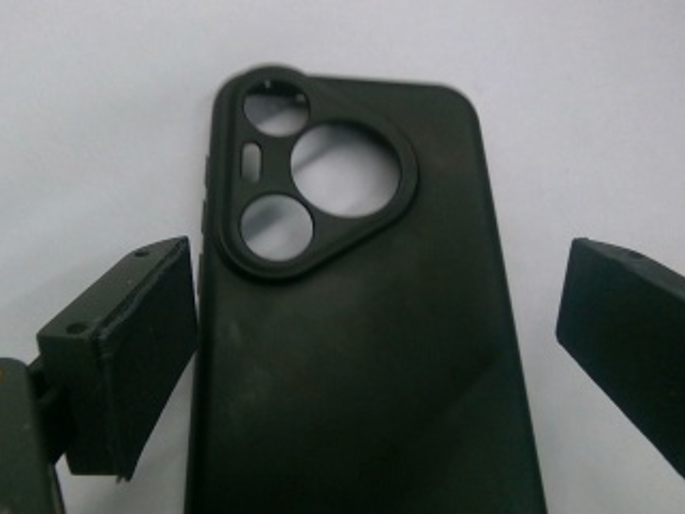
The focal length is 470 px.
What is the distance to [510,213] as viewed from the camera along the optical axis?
140 millimetres

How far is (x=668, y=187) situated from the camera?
6.00 inches

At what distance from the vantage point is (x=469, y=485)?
0.100 meters

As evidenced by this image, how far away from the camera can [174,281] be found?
3.25 inches

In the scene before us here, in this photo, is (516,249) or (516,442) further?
(516,249)

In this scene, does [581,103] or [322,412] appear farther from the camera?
[581,103]

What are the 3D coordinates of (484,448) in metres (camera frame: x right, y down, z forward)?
(0.031, 0.042, 0.103)

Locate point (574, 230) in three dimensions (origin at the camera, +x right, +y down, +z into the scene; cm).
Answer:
(7.0, -0.8, 14.1)

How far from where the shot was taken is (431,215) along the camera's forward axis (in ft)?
0.402

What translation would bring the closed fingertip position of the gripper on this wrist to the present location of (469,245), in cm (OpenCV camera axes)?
(2.6, -0.5, 0.9)

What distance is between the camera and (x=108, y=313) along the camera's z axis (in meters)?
0.065

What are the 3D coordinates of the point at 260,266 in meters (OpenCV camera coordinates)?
(-0.019, 0.002, 0.109)

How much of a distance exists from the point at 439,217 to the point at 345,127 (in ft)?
0.136

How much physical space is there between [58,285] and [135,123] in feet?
0.166

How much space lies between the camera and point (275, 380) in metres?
0.102

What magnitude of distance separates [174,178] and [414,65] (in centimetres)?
8.7

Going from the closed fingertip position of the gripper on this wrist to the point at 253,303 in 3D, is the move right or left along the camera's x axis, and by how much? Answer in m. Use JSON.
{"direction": "left", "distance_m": 0.027}

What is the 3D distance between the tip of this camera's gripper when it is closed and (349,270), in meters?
0.005

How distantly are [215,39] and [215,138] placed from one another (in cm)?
4.5

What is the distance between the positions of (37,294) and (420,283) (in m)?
0.093

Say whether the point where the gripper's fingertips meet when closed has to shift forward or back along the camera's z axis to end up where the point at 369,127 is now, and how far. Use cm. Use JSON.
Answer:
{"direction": "forward", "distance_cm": 1.9}

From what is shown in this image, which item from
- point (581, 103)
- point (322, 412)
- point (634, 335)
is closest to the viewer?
point (634, 335)

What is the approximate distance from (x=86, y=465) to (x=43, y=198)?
0.081 metres

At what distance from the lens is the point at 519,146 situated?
150 mm

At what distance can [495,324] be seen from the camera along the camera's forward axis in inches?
4.49

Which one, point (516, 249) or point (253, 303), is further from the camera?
point (516, 249)

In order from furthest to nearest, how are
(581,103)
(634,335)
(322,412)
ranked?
1. (581,103)
2. (322,412)
3. (634,335)
